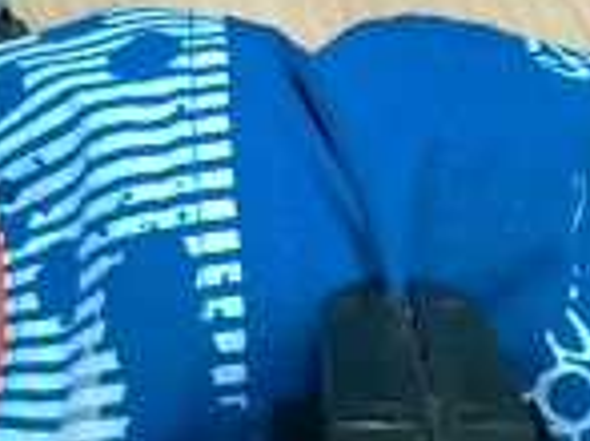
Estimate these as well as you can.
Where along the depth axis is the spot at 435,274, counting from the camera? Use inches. 4.9 in
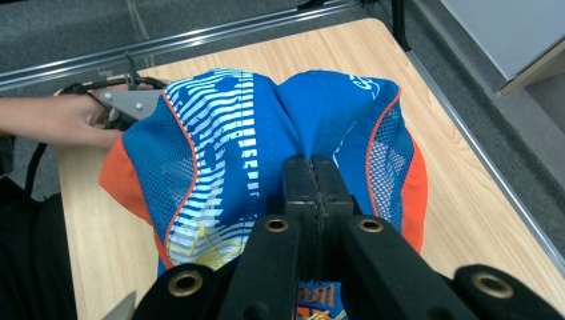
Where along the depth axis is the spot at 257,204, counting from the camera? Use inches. 4.5 in
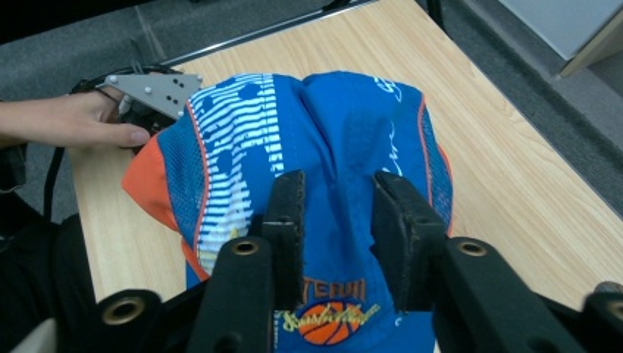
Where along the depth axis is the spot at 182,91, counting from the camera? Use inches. 12.8 in
